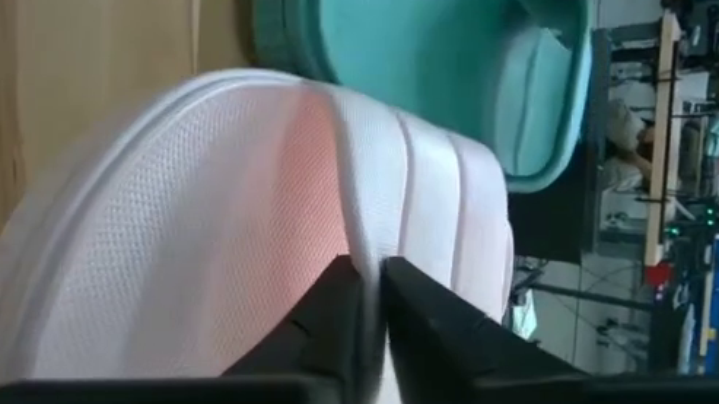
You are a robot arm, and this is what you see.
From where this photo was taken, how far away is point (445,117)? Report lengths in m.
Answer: 0.214
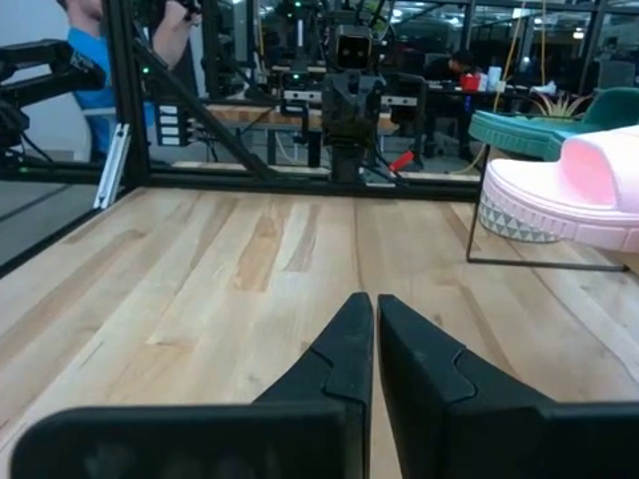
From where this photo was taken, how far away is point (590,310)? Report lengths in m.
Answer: 0.429
